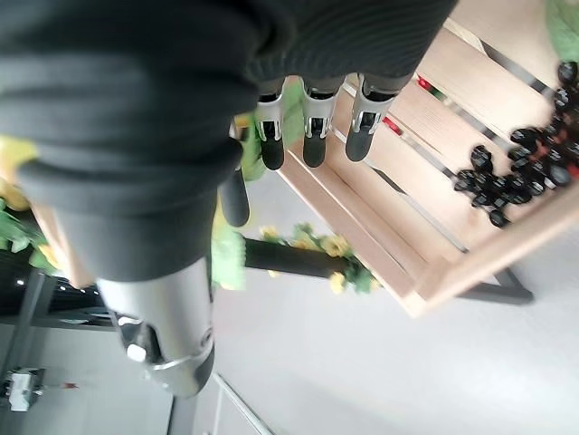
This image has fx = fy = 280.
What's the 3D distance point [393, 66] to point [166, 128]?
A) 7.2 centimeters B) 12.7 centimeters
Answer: A)
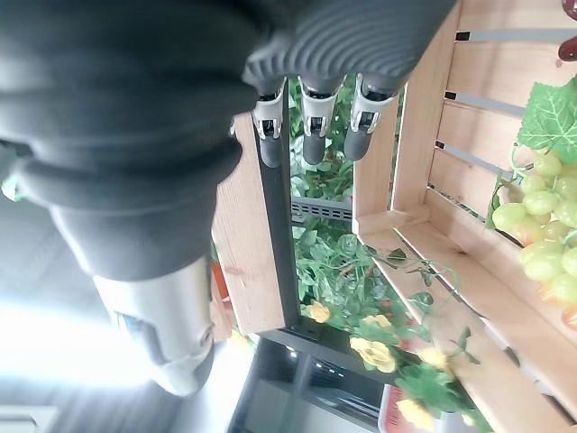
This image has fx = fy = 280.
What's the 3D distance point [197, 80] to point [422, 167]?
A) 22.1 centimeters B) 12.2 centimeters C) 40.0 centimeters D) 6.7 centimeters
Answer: C)
